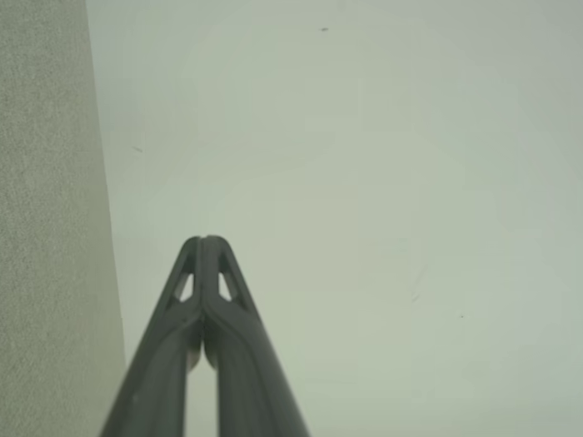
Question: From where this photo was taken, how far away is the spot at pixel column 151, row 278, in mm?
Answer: 683 millimetres

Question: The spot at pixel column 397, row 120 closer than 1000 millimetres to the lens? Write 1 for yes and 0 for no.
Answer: 1

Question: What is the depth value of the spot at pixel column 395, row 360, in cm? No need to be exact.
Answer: 83 centimetres

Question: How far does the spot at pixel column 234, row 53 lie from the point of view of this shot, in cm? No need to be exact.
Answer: 49 centimetres

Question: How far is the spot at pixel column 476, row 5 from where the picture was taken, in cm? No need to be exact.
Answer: 50 centimetres

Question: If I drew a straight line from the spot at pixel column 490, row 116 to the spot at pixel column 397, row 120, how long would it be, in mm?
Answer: 115 millimetres

